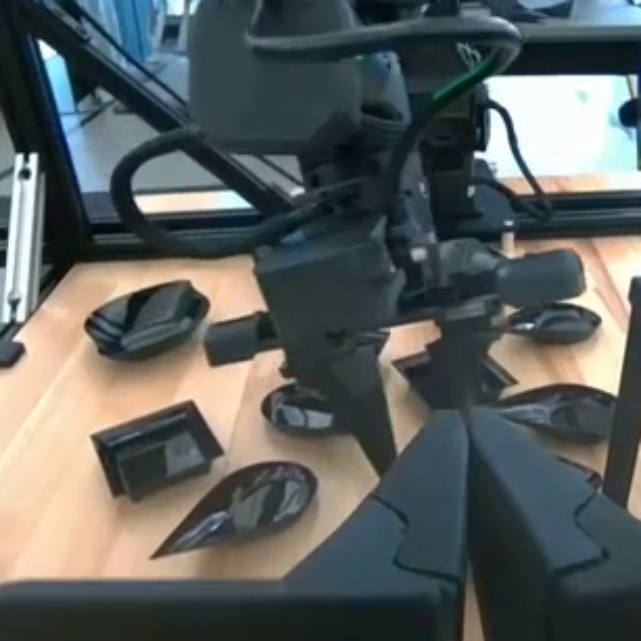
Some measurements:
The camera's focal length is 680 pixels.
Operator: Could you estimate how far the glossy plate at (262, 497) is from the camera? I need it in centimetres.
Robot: Relative to the camera, the glossy plate at (262, 497) sits at a depth of 35.8 centimetres.
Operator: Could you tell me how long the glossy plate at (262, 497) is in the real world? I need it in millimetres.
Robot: The longest visible dimension of the glossy plate at (262, 497) is 75 millimetres.
